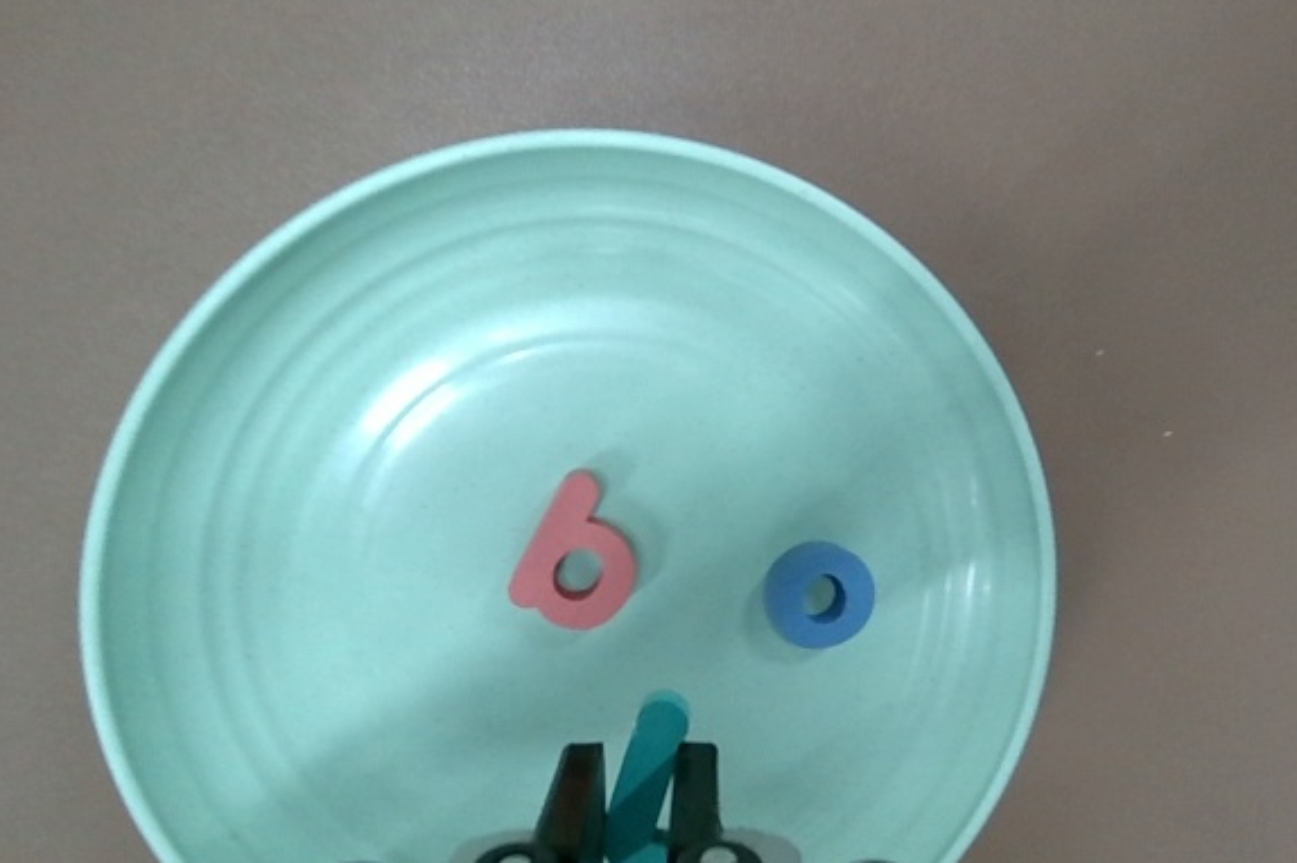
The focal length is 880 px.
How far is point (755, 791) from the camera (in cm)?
21.1
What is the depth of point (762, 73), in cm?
19.2
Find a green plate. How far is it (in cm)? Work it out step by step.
Location: (326, 690)
Endpoints: (86, 542), (1042, 487)
Span in pixels = √((1042 - 86)² + (542 - 487)²) = 958 px
Actual span ≈ 18.9 cm
Depth = focal length · actual span / span in pixels = 880 · 18.9 / 958 = 17.4 cm
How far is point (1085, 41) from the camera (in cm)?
20.2
